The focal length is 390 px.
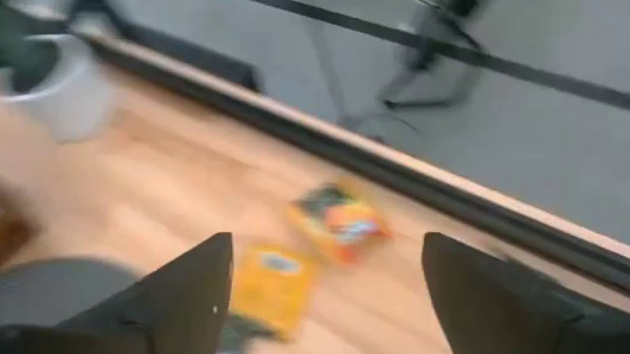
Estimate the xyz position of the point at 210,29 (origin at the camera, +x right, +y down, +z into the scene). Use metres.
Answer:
(-0.495, -0.696, 1.787)

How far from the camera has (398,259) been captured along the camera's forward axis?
0.324m

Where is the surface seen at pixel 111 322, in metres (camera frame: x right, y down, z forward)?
(-0.030, 0.022, 0.055)

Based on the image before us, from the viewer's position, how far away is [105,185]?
1.285ft

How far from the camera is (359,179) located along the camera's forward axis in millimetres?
363

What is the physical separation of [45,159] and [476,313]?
48.0 centimetres

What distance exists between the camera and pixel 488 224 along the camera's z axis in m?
0.321

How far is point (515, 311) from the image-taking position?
71mm

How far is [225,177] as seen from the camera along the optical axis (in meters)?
0.381

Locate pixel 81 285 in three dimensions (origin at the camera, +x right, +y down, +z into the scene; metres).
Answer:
(-0.216, 0.100, 0.339)

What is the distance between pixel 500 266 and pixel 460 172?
1270mm

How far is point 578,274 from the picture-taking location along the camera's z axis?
0.997ft

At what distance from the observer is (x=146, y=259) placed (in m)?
0.346

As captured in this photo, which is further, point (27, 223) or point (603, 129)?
point (603, 129)

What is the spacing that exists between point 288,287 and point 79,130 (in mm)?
301

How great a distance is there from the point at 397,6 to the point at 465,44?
0.363m

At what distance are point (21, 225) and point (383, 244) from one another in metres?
0.344

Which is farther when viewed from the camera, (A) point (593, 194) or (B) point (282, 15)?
(B) point (282, 15)

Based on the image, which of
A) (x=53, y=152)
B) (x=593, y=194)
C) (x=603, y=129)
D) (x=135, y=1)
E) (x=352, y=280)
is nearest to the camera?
(x=352, y=280)

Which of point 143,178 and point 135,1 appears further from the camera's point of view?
point 135,1

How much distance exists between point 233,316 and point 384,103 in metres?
1.244

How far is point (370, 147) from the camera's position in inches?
14.49

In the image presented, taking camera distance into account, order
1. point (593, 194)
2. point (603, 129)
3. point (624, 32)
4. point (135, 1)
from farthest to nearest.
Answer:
1. point (135, 1)
2. point (624, 32)
3. point (603, 129)
4. point (593, 194)
